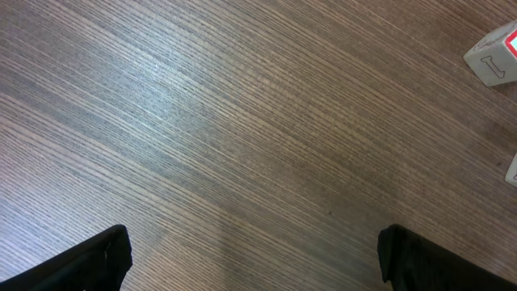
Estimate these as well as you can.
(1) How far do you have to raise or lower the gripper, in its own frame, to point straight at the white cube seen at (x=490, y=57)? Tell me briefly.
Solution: It's 4.9 centimeters up in the gripper's frame.
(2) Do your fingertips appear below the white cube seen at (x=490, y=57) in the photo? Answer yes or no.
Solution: Yes.
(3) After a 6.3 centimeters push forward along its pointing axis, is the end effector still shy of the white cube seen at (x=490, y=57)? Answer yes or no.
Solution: yes
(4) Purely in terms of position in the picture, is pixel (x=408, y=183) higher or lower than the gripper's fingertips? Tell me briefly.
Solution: In the picture, pixel (x=408, y=183) appears higher than the gripper's fingertips.
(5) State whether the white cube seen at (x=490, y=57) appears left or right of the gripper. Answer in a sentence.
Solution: To center on the white cube seen at (x=490, y=57), the arm must translate right.
